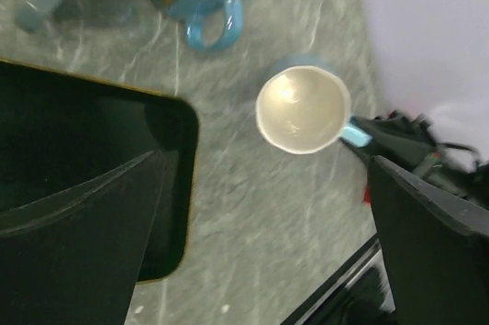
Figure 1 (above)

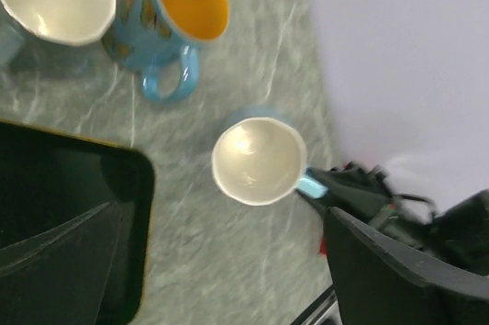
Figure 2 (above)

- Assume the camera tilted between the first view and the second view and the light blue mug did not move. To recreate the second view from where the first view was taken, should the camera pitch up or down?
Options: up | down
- up
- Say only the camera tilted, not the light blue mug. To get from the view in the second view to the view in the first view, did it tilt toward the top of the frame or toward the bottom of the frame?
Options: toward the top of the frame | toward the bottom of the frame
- toward the bottom of the frame
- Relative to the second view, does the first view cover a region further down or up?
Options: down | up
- down
